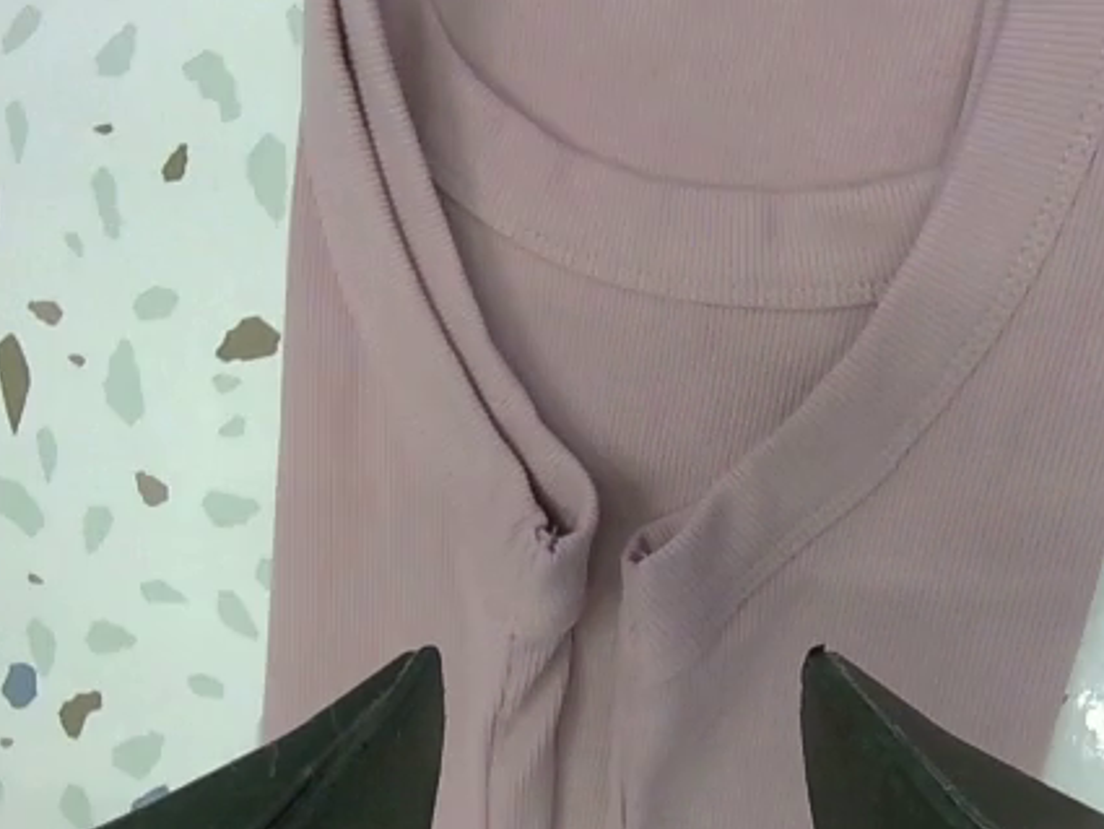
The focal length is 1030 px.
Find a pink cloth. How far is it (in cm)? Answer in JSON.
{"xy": [739, 253], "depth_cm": 22.2}
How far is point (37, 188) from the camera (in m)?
0.268
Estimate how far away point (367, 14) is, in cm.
23.1
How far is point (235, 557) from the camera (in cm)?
27.3
